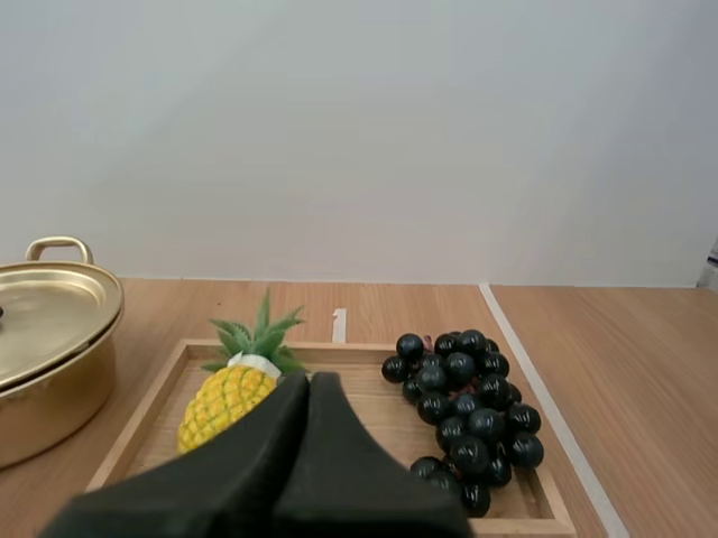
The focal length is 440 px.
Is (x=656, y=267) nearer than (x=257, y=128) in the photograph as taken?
No

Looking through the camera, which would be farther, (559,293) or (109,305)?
(559,293)

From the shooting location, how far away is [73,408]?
0.287 meters

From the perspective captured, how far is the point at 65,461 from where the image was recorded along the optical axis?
0.918ft

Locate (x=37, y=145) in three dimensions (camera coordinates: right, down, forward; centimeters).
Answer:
(-32.6, -12.9, 43.3)

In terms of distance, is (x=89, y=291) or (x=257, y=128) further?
(x=257, y=128)

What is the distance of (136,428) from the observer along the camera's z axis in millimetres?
275

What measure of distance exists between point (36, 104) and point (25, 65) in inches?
1.33

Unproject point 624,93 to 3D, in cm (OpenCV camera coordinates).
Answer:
(25.4, -17.4, 41.6)

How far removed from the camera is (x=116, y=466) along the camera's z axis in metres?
0.251

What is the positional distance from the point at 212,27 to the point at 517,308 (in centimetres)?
40.7

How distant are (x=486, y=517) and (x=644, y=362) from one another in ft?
0.796

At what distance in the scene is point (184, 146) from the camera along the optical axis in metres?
0.436

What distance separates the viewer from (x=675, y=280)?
0.518 metres

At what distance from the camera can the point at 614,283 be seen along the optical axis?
20.42 inches

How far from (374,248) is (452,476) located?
0.300 m

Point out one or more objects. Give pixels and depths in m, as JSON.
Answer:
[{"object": "wooden tray", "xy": [158, 387], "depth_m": 0.312}, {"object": "toy pineapple", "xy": [230, 405], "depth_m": 0.239}, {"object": "grapes", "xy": [466, 416], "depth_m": 0.264}]

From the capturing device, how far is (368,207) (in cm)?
47.1
